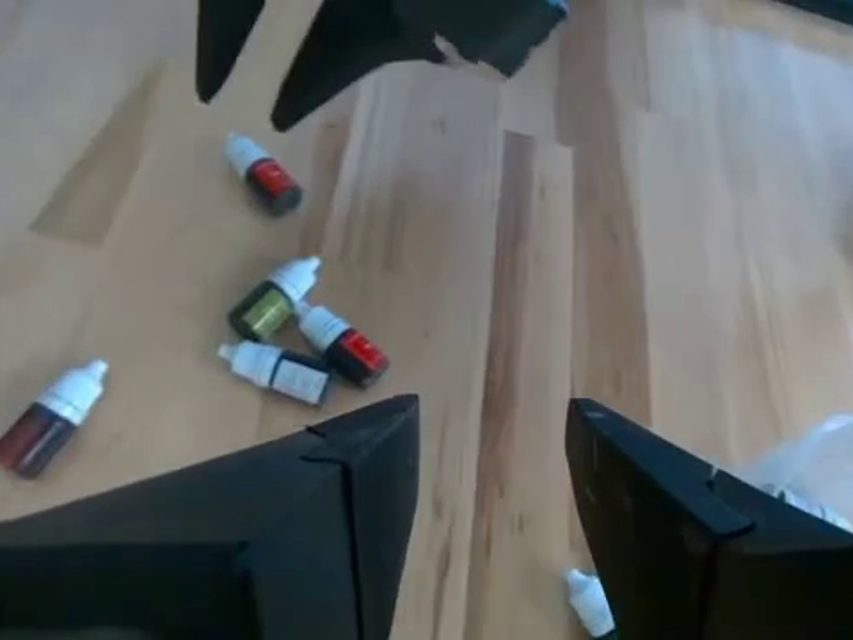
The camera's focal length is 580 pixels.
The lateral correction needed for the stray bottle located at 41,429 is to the left.
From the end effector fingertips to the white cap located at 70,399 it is 7.2 in.
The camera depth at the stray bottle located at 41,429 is 8.1 in.
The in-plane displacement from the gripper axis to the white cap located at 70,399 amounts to 5.9 in to the left and 1.8 in down.
